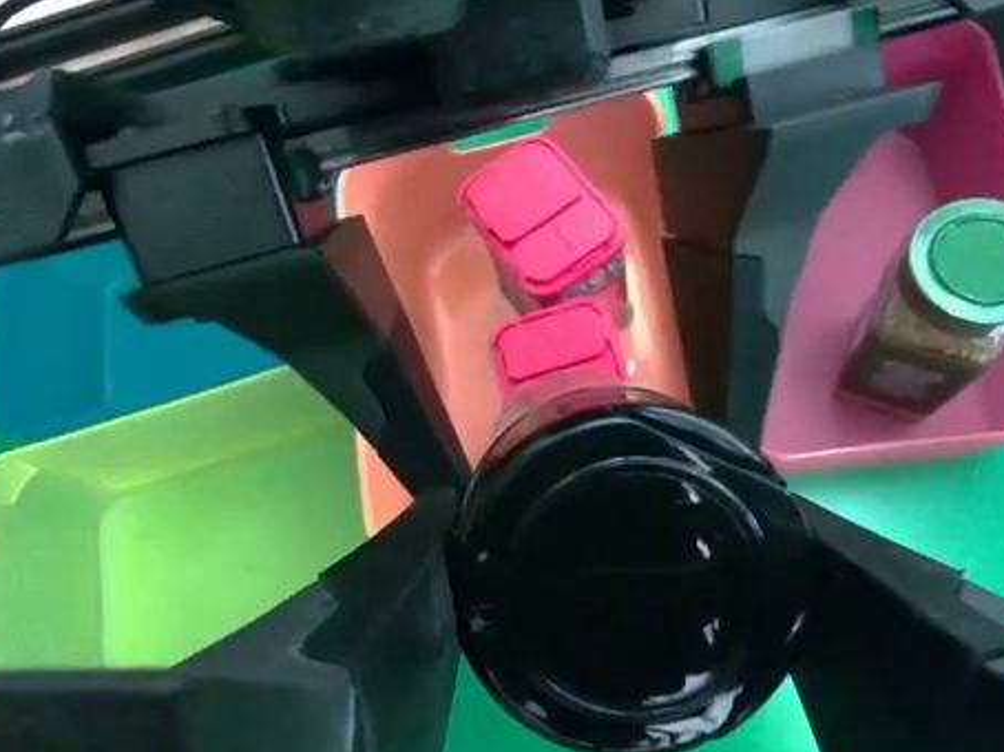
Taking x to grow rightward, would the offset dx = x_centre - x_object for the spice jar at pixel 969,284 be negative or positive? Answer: Negative
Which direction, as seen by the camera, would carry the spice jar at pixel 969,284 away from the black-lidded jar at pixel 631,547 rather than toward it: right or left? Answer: Right
